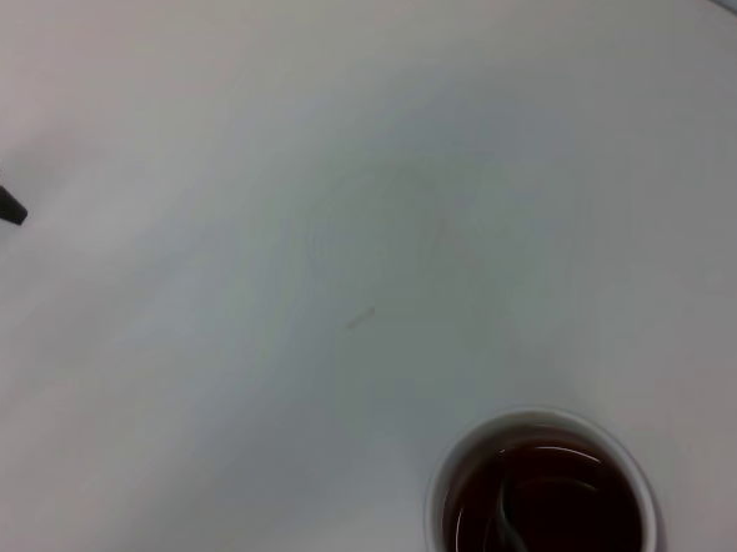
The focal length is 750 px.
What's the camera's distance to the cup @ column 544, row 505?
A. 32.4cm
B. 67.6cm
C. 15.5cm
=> A
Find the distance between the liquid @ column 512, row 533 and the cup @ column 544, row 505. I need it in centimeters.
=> 1.8cm
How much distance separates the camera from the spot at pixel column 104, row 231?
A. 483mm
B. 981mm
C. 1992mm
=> A
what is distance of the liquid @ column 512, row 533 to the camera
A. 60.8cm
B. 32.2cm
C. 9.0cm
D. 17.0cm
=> B
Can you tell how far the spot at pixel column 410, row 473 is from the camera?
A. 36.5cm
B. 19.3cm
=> A
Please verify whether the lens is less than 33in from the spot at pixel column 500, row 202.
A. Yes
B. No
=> A
